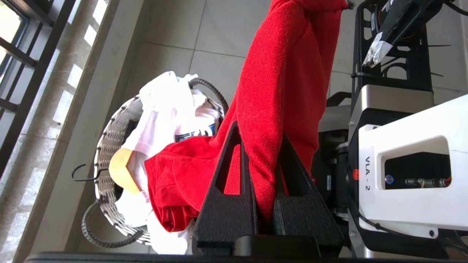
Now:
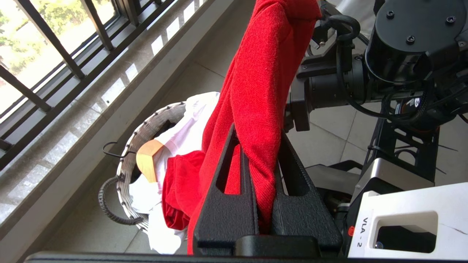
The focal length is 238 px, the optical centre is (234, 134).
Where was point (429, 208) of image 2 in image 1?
[435, 134]
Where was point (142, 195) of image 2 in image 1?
[132, 209]
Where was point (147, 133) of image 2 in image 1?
[113, 142]
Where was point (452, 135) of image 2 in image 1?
[439, 24]
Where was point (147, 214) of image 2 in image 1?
[144, 226]
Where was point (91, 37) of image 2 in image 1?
[6, 61]
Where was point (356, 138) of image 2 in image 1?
[340, 64]
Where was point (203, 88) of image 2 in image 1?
[163, 68]
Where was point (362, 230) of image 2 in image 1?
[367, 171]
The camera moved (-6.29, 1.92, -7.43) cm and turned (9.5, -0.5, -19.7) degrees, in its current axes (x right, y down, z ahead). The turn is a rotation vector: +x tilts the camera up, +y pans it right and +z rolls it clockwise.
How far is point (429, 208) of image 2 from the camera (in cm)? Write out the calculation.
Same point in image 1: (435, 134)
Lens distortion: small
Corrected for the turn = (435, 134) rotated by (-9.5, 0.5, 19.7) degrees = (427, 245)
Parallax in y = 245 − 208 = 37 px
Pixels from centre = 245 − 134 = 111 px
Depth = (focal length × move down − pixels from centre × move ahead) ÷ parallax = (238 × 1.92 − 111 × (-7.43)) ÷ 37 = (456.96 − (-824.73)) ÷ 37 = 1281.69 ÷ 37 = 34.6 cm
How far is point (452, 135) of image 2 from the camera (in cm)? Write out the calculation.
Same point in image 1: (439, 24)
Lens distortion: small
Corrected for the turn = (439, 24) rotated by (-9.5, 0.5, 19.7) degrees = (453, 139)
Parallax in y = 139 − 135 = 4 px, too small to triangulate
Depth ≈ 122.9 cm
